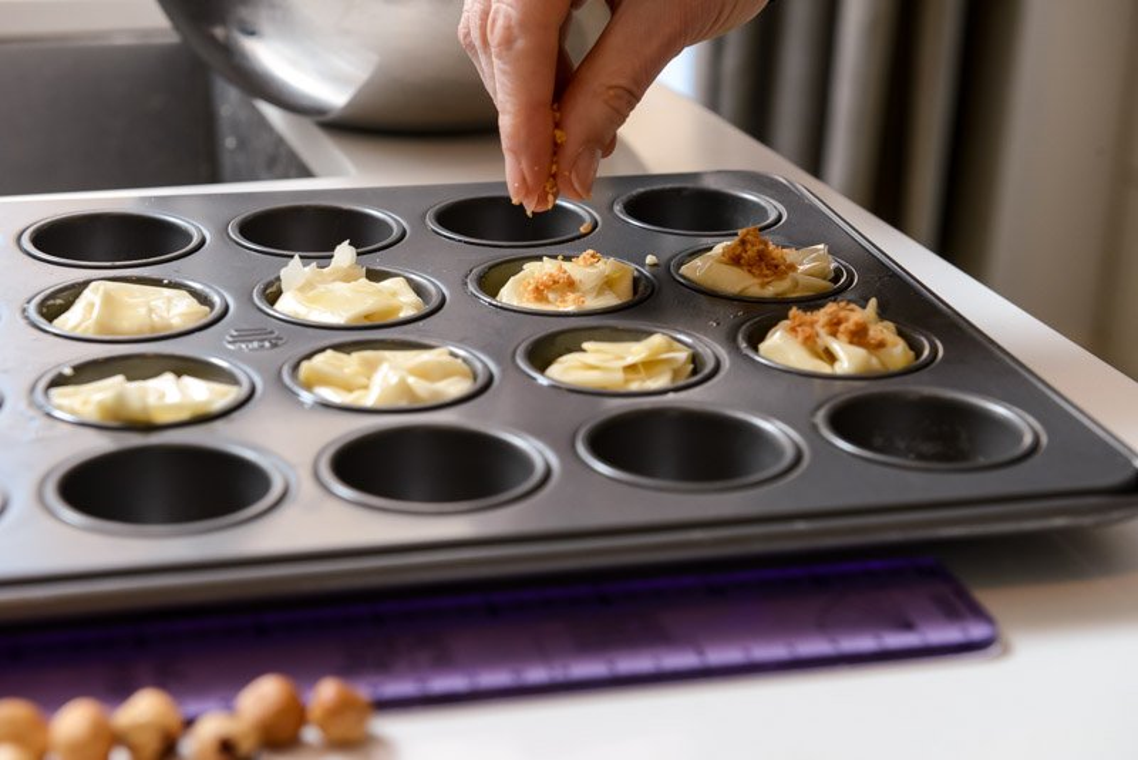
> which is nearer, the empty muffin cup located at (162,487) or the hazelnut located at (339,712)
the hazelnut
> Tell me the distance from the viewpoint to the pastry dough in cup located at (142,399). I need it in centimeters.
about 69.9 centimeters
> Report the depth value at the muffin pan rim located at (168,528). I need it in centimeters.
about 63.3 centimeters
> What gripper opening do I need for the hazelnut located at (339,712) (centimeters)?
about 1.4 centimeters
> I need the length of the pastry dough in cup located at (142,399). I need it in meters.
about 0.059 meters
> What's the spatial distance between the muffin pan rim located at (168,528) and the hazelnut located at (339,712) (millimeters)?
about 84 millimeters
